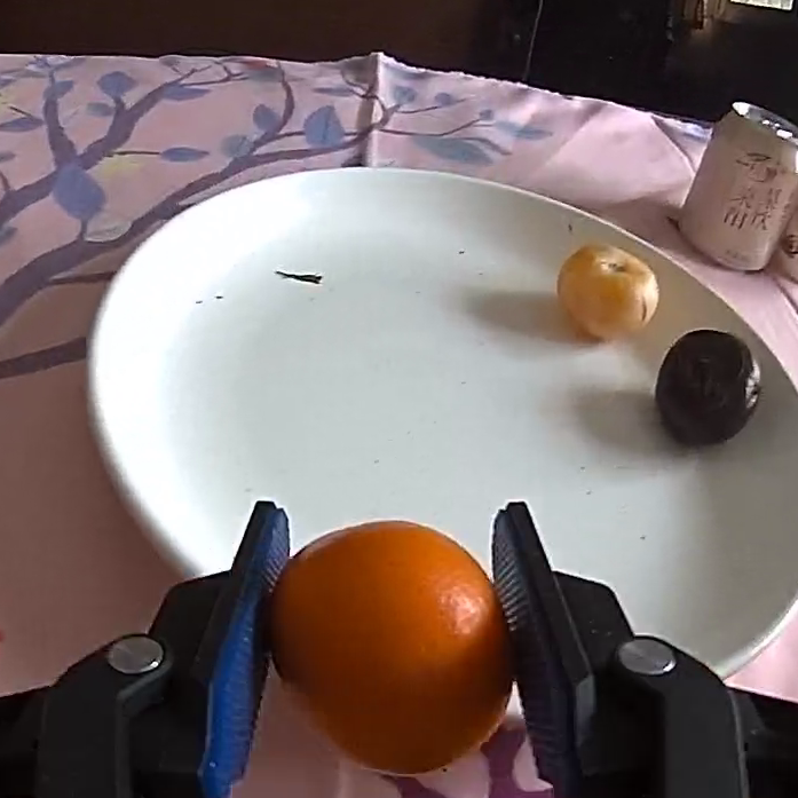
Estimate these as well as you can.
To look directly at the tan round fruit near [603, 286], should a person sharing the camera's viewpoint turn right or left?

right

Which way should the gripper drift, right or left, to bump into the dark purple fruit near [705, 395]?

right

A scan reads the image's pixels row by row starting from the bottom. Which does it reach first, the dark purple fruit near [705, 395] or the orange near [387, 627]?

the orange

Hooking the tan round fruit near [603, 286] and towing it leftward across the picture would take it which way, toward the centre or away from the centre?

toward the centre

